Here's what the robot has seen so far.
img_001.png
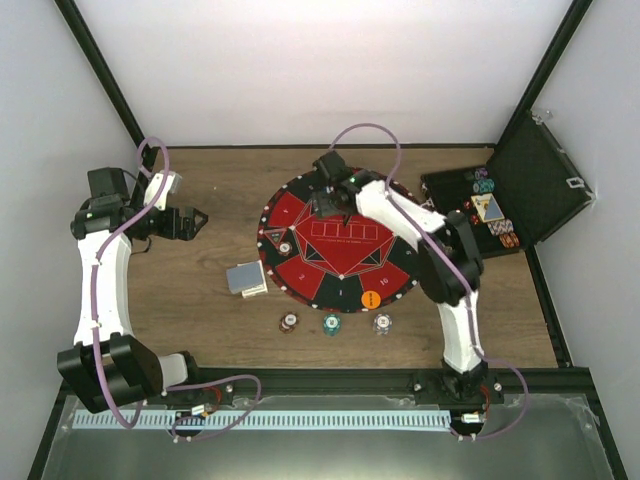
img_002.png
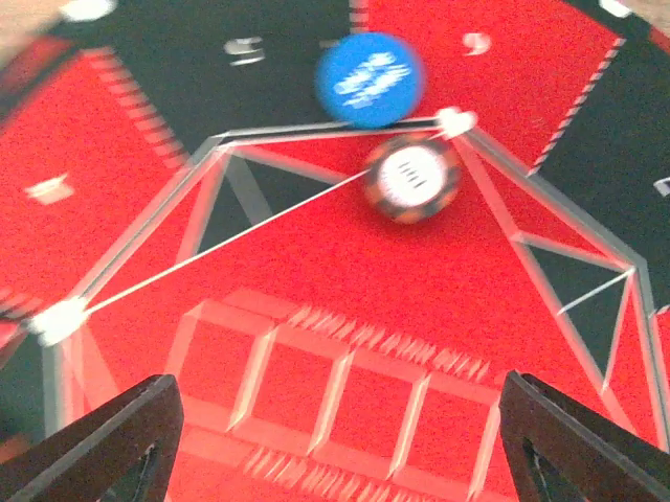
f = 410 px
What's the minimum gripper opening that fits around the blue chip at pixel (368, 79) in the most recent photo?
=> 5.4 cm
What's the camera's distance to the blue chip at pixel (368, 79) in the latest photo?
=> 19.8 cm
